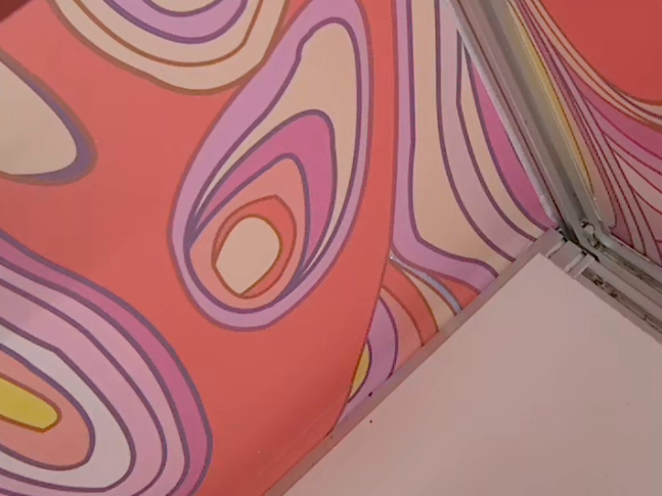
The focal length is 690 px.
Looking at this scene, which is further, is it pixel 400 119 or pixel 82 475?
pixel 82 475

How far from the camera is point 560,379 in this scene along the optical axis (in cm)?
56.1

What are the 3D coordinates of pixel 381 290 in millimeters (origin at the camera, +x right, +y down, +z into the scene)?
(52, 37, 657)

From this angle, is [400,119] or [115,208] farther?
[400,119]

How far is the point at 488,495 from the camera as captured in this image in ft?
1.756

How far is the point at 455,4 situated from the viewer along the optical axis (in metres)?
0.554

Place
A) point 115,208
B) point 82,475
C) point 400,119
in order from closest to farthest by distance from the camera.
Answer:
point 115,208 → point 400,119 → point 82,475

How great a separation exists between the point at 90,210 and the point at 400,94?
0.835ft

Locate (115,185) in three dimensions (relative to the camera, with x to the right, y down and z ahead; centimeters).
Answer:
(-15.3, -4.5, 54.6)

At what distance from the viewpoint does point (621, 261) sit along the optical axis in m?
0.645

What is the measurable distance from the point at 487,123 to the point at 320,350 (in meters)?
0.251

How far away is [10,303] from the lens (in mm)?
558

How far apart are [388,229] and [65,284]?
26.0cm

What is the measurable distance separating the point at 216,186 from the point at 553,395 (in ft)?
1.039

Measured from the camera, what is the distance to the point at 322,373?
2.192ft

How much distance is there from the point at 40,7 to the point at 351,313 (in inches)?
13.30

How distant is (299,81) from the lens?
0.554m

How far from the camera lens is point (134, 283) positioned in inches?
22.93

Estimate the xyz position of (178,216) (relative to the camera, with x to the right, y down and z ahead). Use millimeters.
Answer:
(-113, -25, 570)

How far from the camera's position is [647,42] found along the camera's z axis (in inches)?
15.39

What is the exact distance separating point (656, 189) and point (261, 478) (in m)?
0.439

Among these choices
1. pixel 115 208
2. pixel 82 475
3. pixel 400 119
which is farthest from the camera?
pixel 82 475
